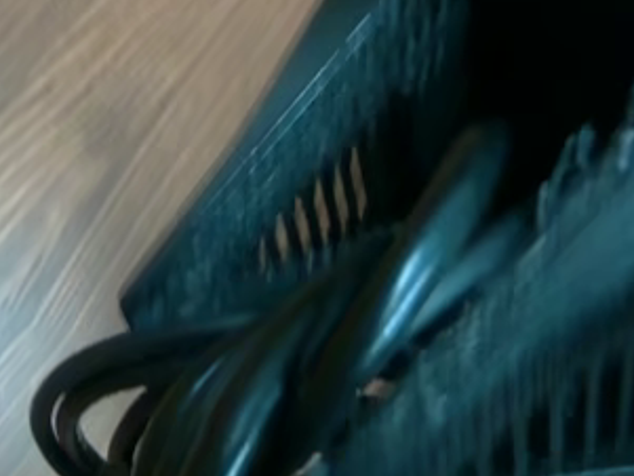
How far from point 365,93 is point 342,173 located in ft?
0.04

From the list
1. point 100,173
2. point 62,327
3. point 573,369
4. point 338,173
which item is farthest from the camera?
point 100,173

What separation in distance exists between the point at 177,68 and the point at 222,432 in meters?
0.40

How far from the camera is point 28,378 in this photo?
34.4 cm

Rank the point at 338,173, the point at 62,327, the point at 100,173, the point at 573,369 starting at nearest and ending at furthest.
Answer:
the point at 573,369
the point at 338,173
the point at 62,327
the point at 100,173

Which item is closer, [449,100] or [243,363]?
[243,363]

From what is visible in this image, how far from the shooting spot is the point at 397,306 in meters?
0.09

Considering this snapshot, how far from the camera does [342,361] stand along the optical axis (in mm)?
83

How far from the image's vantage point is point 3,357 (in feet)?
1.12

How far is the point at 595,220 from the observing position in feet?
0.23

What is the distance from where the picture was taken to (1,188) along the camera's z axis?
36.7 centimetres

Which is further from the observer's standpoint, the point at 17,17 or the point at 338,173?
the point at 17,17

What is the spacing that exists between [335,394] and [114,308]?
32.1 cm

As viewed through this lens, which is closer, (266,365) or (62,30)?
(266,365)

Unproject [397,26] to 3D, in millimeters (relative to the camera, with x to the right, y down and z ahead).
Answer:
(12, -32, 110)

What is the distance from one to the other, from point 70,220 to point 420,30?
0.31 m

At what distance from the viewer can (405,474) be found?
72 millimetres

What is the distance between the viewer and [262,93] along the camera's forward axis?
0.47 metres

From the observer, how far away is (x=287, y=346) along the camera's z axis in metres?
0.09

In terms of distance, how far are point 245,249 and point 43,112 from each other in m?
0.34

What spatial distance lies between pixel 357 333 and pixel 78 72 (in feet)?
1.25

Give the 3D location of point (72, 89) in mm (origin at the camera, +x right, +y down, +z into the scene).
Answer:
(-151, -92, 407)

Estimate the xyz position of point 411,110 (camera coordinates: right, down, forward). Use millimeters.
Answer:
(15, -21, 117)
